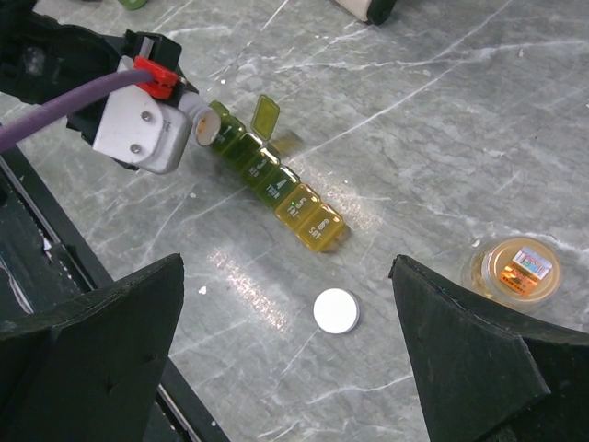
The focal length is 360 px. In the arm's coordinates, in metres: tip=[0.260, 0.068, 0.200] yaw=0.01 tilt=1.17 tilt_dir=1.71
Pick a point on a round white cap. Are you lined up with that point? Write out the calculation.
Round white cap: pixel (335, 310)
Where the gripper would land, going straight down: (359, 294)
Offset right in the picture ≈ -0.020 m
Offset up in the picture ≈ -0.014 m
Picture right, in the arm's axes = (cos(yaw), sin(yaw)) = (cos(0.01), sin(0.01)) = (1.000, 0.010)
Picture up, in the arm's axes = (-sin(yaw), cos(yaw)) = (-0.010, 1.000)
Move = offset right × picture right + offset up × picture up = -0.020 × (1.000, 0.010) + (-0.014) × (-0.010, 1.000) = (-0.020, -0.014) m
Target = tip + move = (0.260, 0.068) + (-0.020, -0.014) = (0.240, 0.054) m
Length of the move = √((-0.020)² + (-0.014)²) = 0.024 m
Lined up (within 0.02 m)? 0.024 ≥ 0.02, so no
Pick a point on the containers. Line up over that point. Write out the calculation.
Containers: pixel (273, 186)
Where the gripper would land, going straight down: (359, 294)
Offset right in the picture ≈ -0.075 m
Offset up in the picture ≈ 0.102 m
Picture right, in the arm's axes = (cos(yaw), sin(yaw)) = (cos(0.01), sin(0.01)) = (1.000, 0.010)
Picture up, in the arm's axes = (-sin(yaw), cos(yaw)) = (-0.010, 1.000)
Move = offset right × picture right + offset up × picture up = -0.075 × (1.000, 0.010) + 0.102 × (-0.010, 1.000) = (-0.076, 0.101) m
Target = tip + move = (0.260, 0.068) + (-0.076, 0.101) = (0.184, 0.169) m
Length of the move = √((-0.076)² + 0.101²) = 0.126 m
Lined up already (within 0.02 m)? 0.126 ≥ 0.02, so no
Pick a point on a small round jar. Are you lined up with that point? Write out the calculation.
Small round jar: pixel (522, 270)
Where the gripper would land, going straight down: (359, 294)
Offset right in the picture ≈ 0.109 m
Offset up in the picture ≈ 0.006 m
Picture right, in the arm's axes = (cos(yaw), sin(yaw)) = (cos(0.01), sin(0.01)) = (1.000, 0.010)
Picture up, in the arm's axes = (-sin(yaw), cos(yaw)) = (-0.010, 1.000)
Move = offset right × picture right + offset up × picture up = 0.109 × (1.000, 0.010) + 0.006 × (-0.010, 1.000) = (0.109, 0.007) m
Target = tip + move = (0.260, 0.068) + (0.109, 0.007) = (0.369, 0.075) m
Length of the move = √(0.109² + 0.007²) = 0.109 m
Lined up (within 0.02 m)? 0.109 ≥ 0.02, so no
